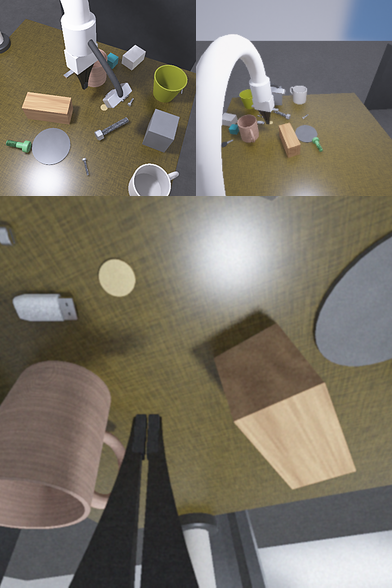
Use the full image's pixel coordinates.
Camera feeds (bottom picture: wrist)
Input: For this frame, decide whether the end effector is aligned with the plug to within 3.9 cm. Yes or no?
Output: no
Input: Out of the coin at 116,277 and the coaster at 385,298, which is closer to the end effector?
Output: the coin
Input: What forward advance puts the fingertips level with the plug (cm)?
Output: approximately 5 cm
